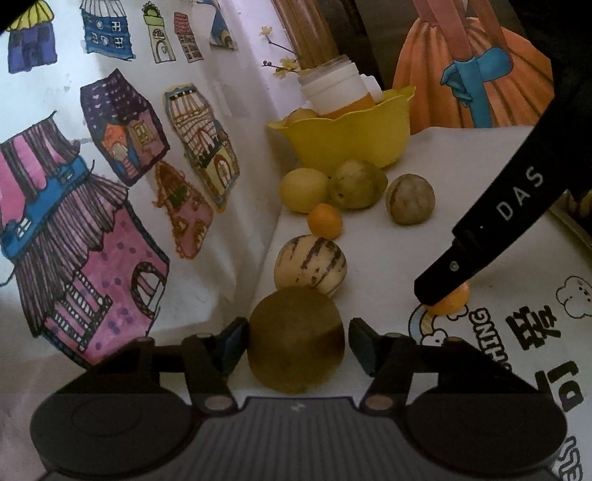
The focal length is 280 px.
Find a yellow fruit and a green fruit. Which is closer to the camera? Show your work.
Yellow fruit: at (303, 189), depth: about 29.6 cm
Green fruit: at (357, 184), depth: about 26.6 cm
Depths: 26.6 < 29.6
Answer: green fruit
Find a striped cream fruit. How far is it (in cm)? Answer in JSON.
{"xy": [310, 266], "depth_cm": 17.8}
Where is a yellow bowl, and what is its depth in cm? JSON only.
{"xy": [348, 137], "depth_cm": 29.8}
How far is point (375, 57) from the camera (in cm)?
53.4
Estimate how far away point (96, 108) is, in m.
0.094
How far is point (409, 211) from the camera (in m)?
0.231
